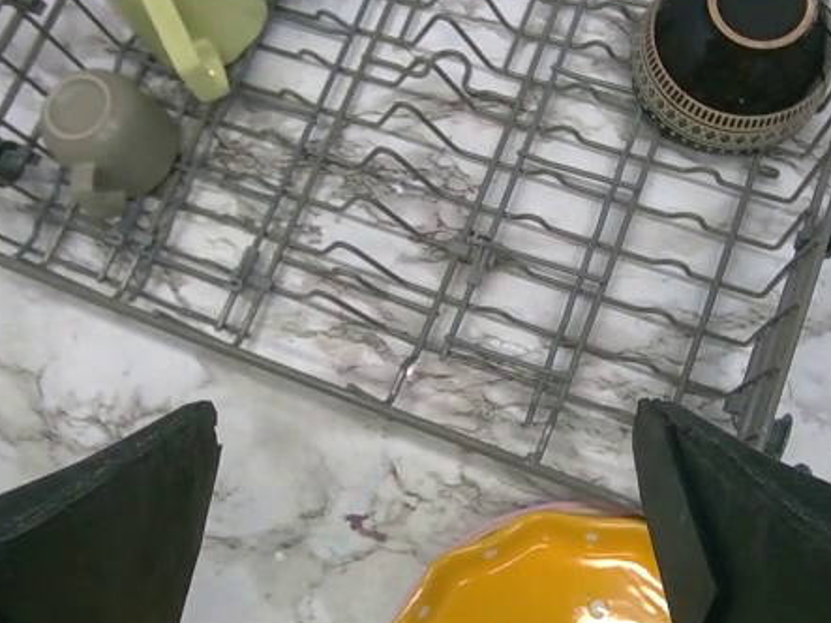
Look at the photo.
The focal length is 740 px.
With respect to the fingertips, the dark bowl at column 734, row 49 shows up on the right side of the frame.
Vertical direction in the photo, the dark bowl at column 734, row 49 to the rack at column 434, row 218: down.
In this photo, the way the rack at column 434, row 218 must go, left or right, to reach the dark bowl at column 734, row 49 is right.
